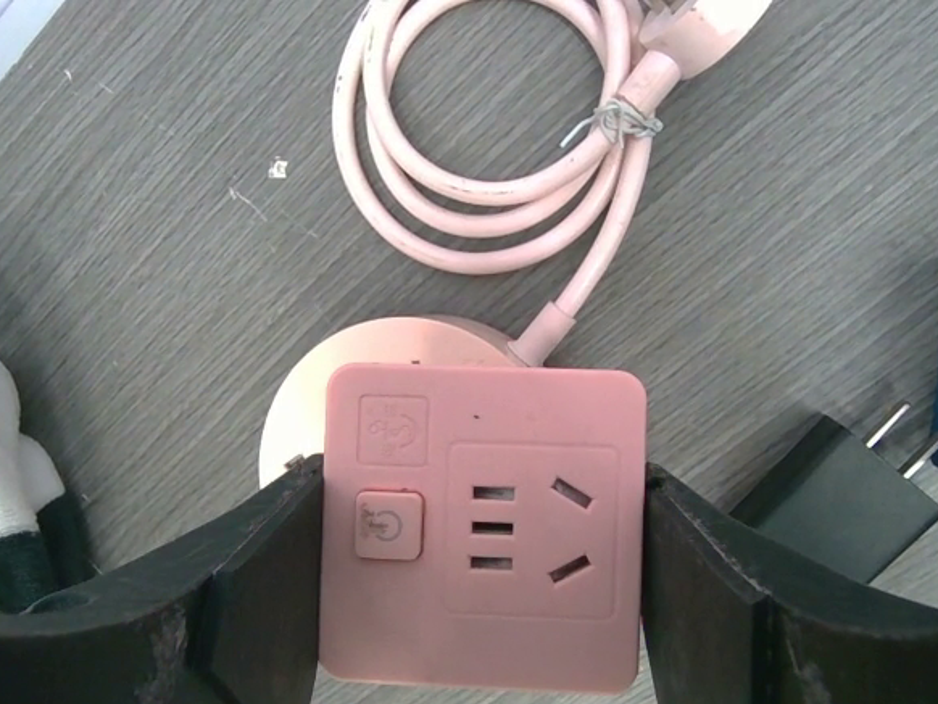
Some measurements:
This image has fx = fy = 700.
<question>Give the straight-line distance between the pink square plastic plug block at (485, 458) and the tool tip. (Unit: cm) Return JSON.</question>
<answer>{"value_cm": 2.7}</answer>
